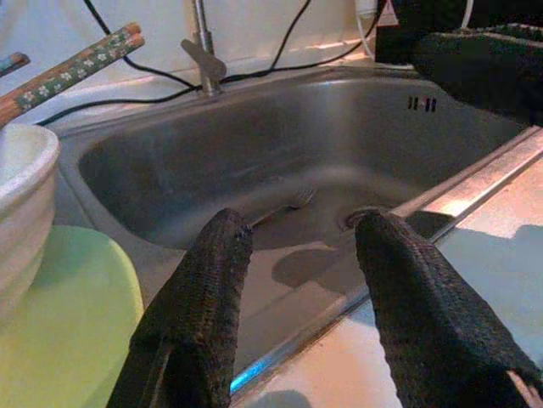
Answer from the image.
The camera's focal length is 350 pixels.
Question: Range to the point at (491, 218), in cm?
Answer: It's roughly 19.4 centimetres from the lens.

Question: What's the front-to-back distance from the point at (314, 265) to the point at (301, 202), relative to the camera, in cm?
Answer: The point at (301, 202) sits 42.8 centimetres further back.

Question: What's nearer the camera in this picture, the point at (271, 155) or the point at (429, 229)?
Answer: That would be the point at (429, 229).

Question: Which of these two is further from the camera: the point at (213, 318), the point at (226, 138)?
Answer: Farther: the point at (226, 138)

Question: Distance of the point at (429, 229) relative to the point at (271, 155), in cm?
Answer: approx 41.8 centimetres

